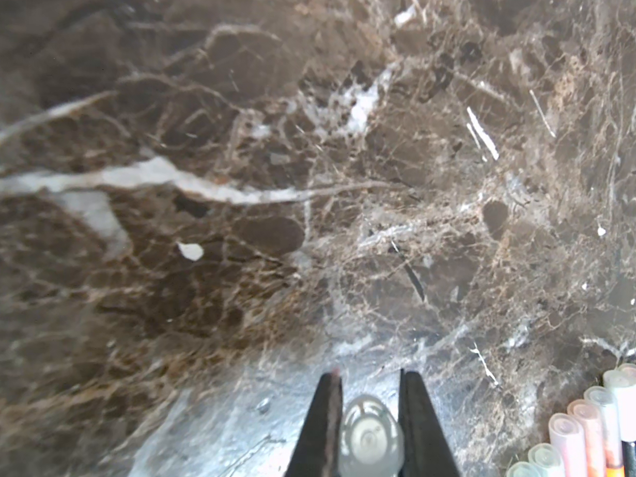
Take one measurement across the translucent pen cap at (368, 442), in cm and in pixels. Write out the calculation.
Actual size ~ 1.2 cm
Endpoints: (341, 442), (402, 442)
Size in the image = 402 - 341 = 61 px
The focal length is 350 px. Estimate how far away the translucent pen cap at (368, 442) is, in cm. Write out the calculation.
Distance from the camera = focal length * actual size / size in the image = 350 * 1.2 / 61 = 6.9 cm
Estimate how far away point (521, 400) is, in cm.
16.8
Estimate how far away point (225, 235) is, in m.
0.10
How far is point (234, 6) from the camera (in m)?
0.10
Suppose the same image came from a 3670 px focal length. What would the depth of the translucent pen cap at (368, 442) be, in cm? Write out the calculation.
Distance from the camera = focal length * actual size / size in the image = 3670 * 1.2 / 61 = 72.2 cm
